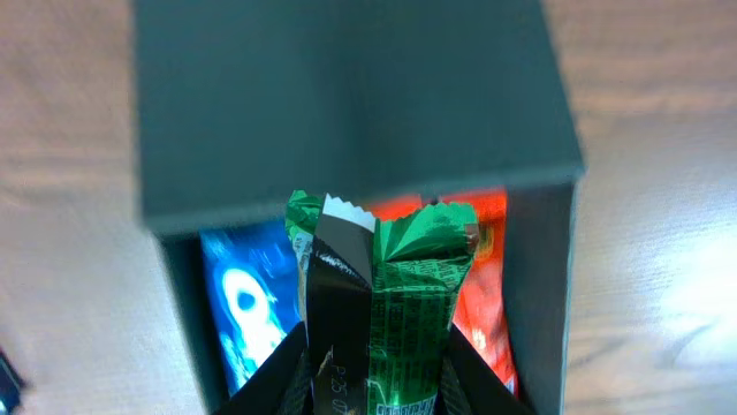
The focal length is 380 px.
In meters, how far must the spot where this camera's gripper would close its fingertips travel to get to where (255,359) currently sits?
0.12

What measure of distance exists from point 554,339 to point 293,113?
0.19 meters

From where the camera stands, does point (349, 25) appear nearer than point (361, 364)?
No

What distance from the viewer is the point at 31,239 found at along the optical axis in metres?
0.23

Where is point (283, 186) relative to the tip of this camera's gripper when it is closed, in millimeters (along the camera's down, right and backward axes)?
(-43, -37, -66)

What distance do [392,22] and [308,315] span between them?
0.497ft

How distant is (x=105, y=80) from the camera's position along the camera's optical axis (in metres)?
0.21

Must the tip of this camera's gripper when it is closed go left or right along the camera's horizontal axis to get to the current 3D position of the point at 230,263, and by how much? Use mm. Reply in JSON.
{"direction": "left", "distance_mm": 67}

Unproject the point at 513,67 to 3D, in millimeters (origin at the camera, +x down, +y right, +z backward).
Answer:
(-66, 67, -176)

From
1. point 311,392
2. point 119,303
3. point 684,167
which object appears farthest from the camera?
point 684,167

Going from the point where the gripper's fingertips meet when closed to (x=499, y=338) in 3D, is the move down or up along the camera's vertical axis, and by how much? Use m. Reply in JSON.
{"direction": "down", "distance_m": 0.048}

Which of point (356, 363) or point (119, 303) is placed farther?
point (119, 303)

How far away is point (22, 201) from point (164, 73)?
0.14 m

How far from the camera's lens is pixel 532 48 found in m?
0.18

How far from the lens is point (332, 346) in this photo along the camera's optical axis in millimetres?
75

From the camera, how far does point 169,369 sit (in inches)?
10.46

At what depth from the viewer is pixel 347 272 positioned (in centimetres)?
7.0

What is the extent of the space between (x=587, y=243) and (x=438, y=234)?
25.5 cm

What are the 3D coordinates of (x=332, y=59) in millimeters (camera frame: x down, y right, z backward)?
(-68, -18, -172)

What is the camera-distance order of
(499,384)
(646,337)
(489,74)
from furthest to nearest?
(646,337), (489,74), (499,384)

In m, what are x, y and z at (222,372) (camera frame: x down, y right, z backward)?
(0.090, -0.081, -0.202)

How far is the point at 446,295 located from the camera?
71 mm

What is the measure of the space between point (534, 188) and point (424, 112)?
8.7 cm

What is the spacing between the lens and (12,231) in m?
0.23

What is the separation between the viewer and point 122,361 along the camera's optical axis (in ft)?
0.85

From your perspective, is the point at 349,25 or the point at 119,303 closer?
the point at 349,25

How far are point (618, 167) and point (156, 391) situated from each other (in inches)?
14.60
